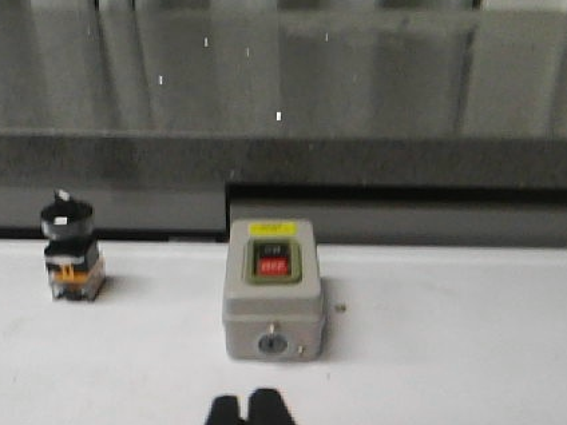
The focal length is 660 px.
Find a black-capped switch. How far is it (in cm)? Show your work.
Location: (72, 246)
Edges: (63, 190), (79, 298)
Span in the image = √((79 − 63)² + (298 − 190)²) = 109 px
True span ≈ 7.5 cm
Depth = focal length × true span ÷ span in the image = 660 × 7.5 ÷ 109 = 45.4 cm
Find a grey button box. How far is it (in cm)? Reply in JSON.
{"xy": [272, 290], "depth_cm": 37.6}
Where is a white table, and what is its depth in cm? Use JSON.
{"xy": [512, 400], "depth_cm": 36.7}
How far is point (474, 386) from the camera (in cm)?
37.7
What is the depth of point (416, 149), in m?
0.471
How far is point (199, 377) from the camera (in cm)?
38.6
